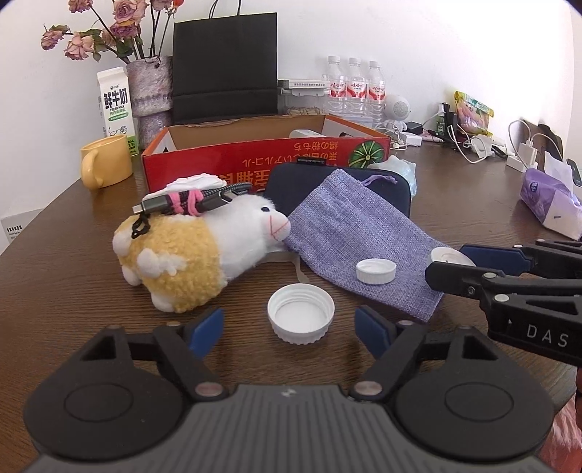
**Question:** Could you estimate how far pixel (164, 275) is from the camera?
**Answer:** Relative to the camera, pixel (164, 275) sits at a depth of 5.8 in.

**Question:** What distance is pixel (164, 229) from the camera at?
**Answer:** The depth of pixel (164, 229) is 6.4 in.

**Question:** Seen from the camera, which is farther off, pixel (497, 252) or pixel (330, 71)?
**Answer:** In this photo, of pixel (497, 252) and pixel (330, 71), the more distant one is pixel (330, 71).

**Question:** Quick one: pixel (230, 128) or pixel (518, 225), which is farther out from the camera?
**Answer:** Of pixel (518, 225) and pixel (230, 128), the more remote from the camera is pixel (230, 128).

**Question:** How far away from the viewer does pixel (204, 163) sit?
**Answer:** The distance from the camera to pixel (204, 163) is 11.6 in.

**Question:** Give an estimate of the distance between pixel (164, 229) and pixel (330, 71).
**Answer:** As the crow flies, pixel (164, 229) to pixel (330, 71) is 27.5 in.

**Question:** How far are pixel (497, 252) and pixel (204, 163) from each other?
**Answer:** The distance separating pixel (497, 252) and pixel (204, 163) is roughly 11.9 in.

